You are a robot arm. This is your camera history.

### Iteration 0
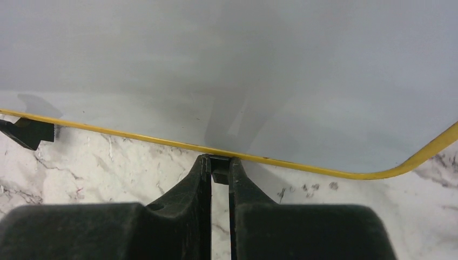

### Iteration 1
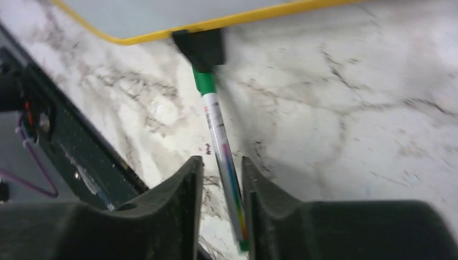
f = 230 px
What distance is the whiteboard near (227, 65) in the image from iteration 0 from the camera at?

0.105 m

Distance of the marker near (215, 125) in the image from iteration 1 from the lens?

0.147 m

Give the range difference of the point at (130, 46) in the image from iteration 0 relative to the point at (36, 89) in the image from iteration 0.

-0.043 m

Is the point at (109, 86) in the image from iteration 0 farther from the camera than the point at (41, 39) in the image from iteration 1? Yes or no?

no

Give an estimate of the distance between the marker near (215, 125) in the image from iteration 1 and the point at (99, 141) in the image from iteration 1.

0.212 m

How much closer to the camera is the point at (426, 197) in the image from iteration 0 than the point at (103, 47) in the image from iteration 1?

0.096 m

